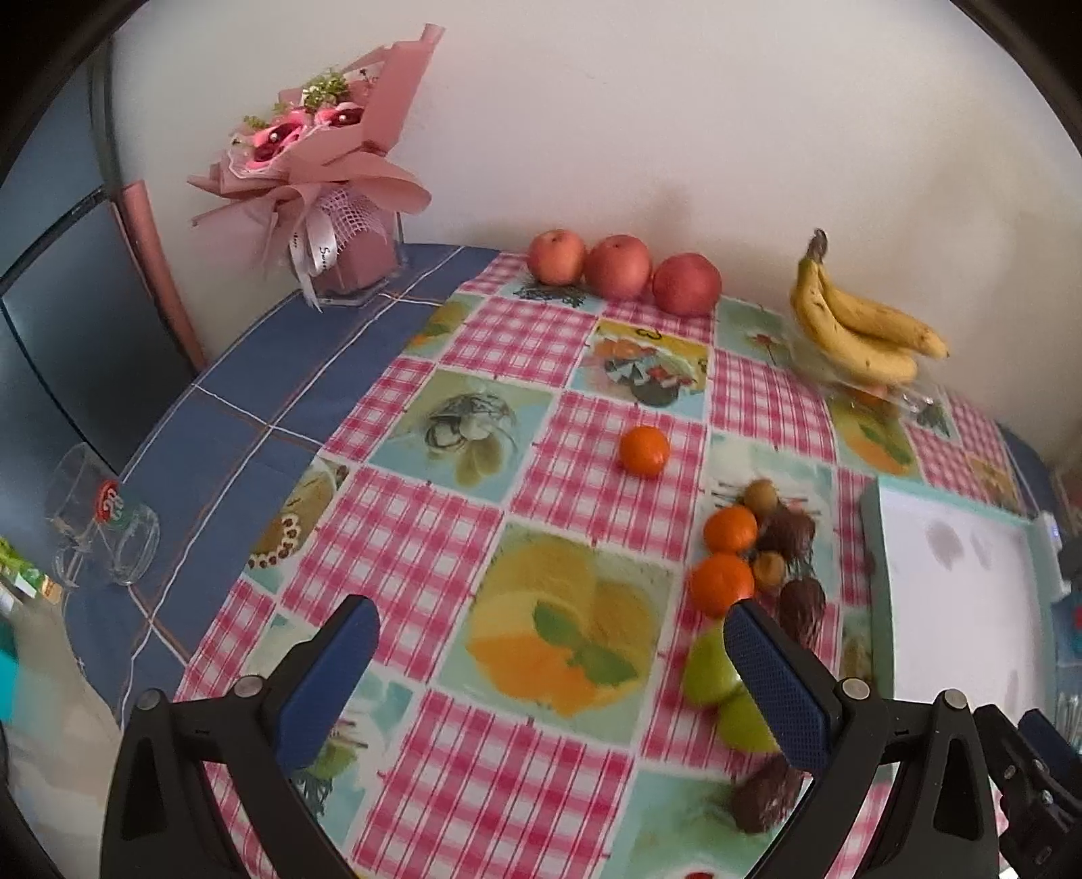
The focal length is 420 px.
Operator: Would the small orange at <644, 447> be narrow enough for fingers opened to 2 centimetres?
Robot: no
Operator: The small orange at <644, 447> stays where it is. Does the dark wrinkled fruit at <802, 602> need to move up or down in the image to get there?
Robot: up
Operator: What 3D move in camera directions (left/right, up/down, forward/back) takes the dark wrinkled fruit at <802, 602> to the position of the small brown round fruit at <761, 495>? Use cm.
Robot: 0.4 left / 6.2 up / 5.5 forward
